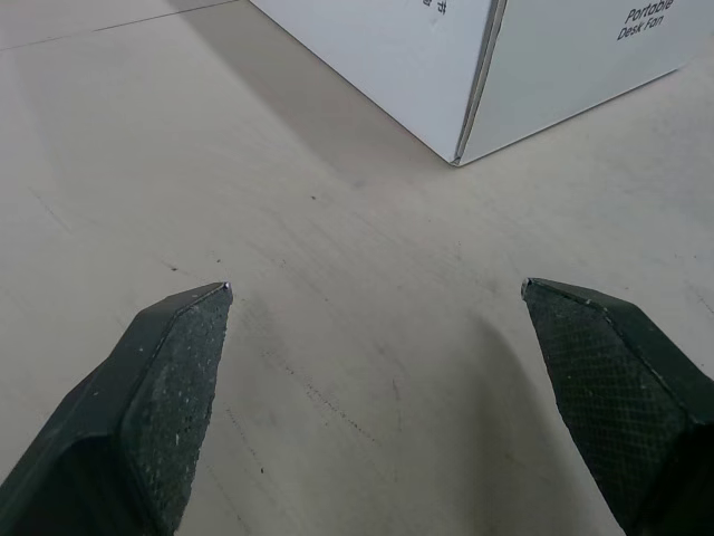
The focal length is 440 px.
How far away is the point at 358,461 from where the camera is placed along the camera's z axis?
0.304 feet

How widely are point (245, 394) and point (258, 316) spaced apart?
21mm

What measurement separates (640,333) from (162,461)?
0.248 ft

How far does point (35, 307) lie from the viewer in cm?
11.3

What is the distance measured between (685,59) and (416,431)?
0.21 metres

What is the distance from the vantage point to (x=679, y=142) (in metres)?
0.17

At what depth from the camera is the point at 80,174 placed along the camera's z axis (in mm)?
146

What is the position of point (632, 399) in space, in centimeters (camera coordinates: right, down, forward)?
(4.1, 2.0, 6.5)

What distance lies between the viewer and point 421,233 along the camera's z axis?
0.14 metres

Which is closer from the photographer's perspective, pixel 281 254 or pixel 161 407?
pixel 161 407

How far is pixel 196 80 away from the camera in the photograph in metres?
0.19

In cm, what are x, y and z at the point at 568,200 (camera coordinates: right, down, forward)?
(7.0, -2.1, 14.6)

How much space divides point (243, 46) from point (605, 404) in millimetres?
210

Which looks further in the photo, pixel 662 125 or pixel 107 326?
pixel 662 125

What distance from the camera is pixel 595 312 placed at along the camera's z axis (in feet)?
0.25

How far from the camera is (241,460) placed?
91 millimetres

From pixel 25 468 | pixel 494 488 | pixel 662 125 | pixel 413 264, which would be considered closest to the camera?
pixel 25 468

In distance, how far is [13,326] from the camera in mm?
109

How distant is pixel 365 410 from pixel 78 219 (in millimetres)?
105

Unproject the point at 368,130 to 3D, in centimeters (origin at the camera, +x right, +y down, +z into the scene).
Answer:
(0.4, -5.1, 16.8)

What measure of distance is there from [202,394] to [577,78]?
158 millimetres

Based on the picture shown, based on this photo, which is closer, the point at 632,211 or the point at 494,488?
the point at 494,488

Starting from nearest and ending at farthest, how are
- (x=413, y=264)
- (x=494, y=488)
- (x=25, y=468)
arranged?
1. (x=25, y=468)
2. (x=494, y=488)
3. (x=413, y=264)
